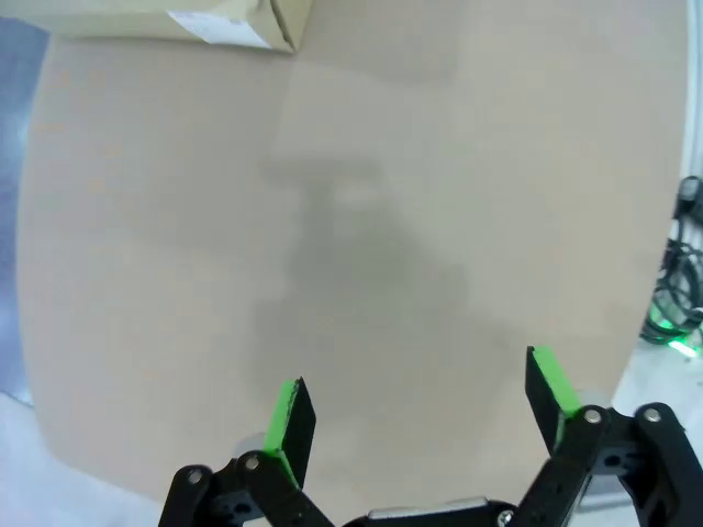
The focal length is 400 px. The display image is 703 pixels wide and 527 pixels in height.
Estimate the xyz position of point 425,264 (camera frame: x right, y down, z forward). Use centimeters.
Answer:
(5.4, -0.5, 29.4)

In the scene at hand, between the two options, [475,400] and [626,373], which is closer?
[475,400]

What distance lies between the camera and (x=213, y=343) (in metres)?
0.304

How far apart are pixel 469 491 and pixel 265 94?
0.403 m

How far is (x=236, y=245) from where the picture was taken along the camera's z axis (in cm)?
28.7

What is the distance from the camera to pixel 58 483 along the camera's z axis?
1.177 ft

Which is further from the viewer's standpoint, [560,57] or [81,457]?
[81,457]

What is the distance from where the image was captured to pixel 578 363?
0.320 meters

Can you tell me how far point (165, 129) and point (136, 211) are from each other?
0.222 feet

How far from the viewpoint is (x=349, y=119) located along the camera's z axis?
26.8 cm

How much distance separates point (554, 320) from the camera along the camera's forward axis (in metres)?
0.309

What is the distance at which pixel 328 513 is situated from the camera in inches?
13.83

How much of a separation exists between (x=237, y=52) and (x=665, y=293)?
0.550 m

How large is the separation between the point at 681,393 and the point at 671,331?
3.59 inches

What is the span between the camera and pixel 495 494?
1.159 feet

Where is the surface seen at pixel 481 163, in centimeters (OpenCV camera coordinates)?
(9.5, -7.9, 27.7)

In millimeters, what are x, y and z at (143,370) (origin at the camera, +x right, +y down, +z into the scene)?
(-183, 88, 309)

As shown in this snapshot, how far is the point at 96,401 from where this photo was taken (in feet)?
1.038

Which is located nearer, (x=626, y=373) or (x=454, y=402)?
(x=454, y=402)

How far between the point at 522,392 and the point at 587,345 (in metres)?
0.074

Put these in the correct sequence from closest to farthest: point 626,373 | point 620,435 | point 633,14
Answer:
point 620,435, point 633,14, point 626,373

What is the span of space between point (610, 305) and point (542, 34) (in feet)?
0.789

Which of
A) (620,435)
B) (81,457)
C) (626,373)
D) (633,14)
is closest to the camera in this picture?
(620,435)
